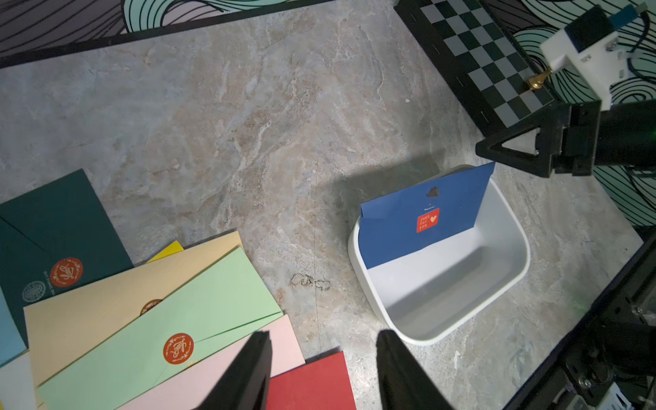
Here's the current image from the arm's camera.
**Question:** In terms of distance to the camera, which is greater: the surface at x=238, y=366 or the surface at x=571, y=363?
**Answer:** The surface at x=571, y=363

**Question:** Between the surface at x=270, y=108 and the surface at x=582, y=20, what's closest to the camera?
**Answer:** The surface at x=582, y=20

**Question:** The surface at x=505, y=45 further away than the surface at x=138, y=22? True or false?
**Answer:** True

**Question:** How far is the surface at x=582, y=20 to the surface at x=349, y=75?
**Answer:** 293 mm

